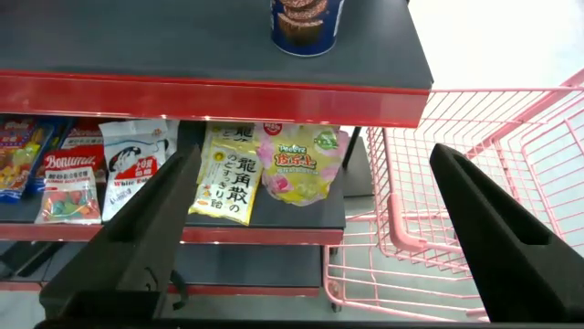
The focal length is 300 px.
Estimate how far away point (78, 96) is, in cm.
27.3
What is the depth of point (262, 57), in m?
0.285
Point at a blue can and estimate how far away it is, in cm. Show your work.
Location: (305, 18)
Endpoints: (272, 28), (338, 28)
Size in pixels = 338 - 272 = 66 px
Real size ≈ 6.1 cm
Depth = focal length × real size / size in pixels = 300 × 6.1 / 66 = 27.7 cm
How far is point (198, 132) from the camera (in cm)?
73.7
